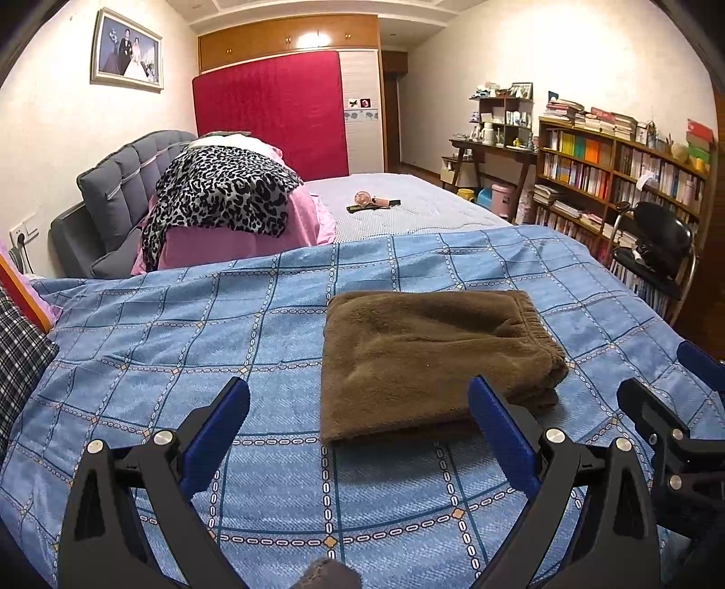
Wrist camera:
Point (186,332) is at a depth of 461 millimetres.
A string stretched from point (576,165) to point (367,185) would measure 1810 millimetres.
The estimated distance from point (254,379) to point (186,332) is 203 millimetres.
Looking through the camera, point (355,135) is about 3205 millimetres away.
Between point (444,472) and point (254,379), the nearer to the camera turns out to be point (444,472).
